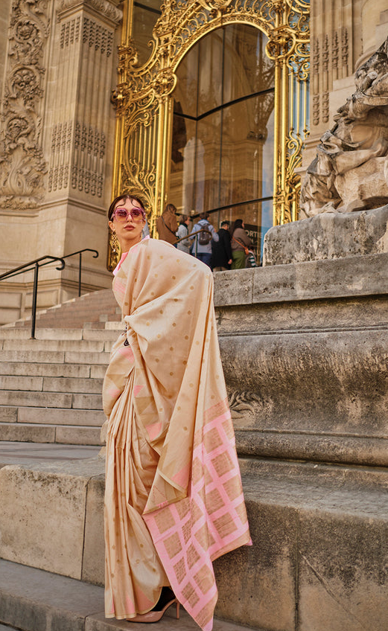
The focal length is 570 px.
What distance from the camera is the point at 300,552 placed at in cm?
173

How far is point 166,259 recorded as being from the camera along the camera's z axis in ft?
6.36

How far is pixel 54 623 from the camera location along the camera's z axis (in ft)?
6.35

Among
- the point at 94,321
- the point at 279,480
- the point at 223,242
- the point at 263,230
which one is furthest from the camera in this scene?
the point at 263,230

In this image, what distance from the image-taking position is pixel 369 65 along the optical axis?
314 cm

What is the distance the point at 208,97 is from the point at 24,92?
14.5ft

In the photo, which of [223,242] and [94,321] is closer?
[94,321]

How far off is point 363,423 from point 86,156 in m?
11.5

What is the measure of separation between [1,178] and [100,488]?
38.8 feet

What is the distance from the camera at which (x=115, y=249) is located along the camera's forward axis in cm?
1269

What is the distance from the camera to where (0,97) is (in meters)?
12.8

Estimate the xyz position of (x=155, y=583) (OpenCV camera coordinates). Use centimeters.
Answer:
(-12, 82, 177)

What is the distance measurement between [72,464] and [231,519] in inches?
39.9

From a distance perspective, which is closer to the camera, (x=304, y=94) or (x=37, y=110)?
(x=304, y=94)

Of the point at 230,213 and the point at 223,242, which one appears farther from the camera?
the point at 230,213

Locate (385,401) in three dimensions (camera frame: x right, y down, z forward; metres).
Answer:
(0.69, 0.31, 2.07)

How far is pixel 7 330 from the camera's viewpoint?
26.9ft

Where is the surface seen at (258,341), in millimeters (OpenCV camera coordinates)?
(266, 106, 2353)

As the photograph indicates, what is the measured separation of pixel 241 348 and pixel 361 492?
749 millimetres

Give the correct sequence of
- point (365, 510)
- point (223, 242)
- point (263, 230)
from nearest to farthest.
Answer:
point (365, 510)
point (223, 242)
point (263, 230)

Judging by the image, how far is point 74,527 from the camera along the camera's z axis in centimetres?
222

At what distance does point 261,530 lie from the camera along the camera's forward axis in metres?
1.83

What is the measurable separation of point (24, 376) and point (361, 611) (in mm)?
4994
